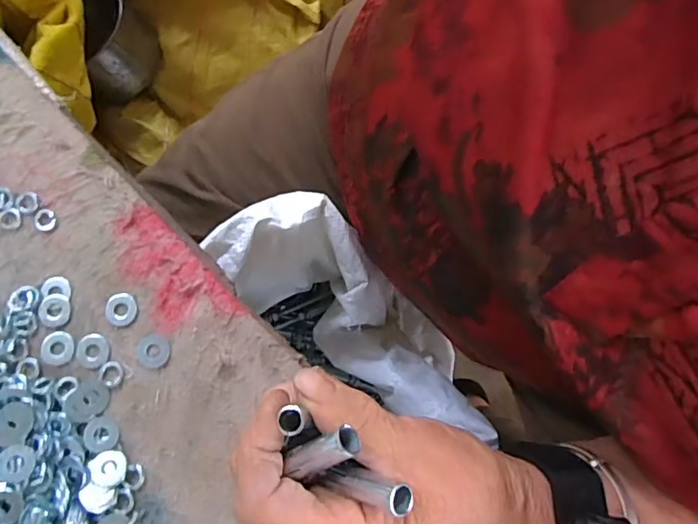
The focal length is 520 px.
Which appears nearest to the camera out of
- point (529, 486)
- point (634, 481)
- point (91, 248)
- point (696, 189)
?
point (696, 189)

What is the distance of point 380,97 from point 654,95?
0.193m

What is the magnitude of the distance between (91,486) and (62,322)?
0.091 metres

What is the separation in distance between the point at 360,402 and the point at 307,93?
0.296m

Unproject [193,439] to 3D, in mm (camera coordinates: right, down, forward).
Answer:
(-87, 99, 284)

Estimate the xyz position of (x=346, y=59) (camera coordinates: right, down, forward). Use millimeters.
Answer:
(-2, -160, 411)

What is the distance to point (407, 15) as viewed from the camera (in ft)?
1.084

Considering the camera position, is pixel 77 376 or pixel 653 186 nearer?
pixel 653 186

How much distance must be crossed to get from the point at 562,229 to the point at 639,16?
0.074 metres

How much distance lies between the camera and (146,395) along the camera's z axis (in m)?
0.286

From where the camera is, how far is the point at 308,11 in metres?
0.678

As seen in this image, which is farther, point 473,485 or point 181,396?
point 181,396

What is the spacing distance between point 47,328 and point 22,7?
0.494 m

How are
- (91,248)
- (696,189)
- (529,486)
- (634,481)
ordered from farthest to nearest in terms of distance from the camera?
(91,248) → (634,481) → (529,486) → (696,189)

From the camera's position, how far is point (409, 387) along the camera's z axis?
0.471 meters

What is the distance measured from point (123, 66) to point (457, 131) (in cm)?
62.0

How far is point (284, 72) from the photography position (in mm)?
445

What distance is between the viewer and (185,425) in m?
0.286

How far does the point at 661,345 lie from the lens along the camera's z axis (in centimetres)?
21.4

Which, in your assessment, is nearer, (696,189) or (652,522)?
(696,189)

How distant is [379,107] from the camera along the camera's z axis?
0.346m

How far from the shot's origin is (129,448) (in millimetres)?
278

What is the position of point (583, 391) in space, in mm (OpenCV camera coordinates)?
(100, 55, 229)
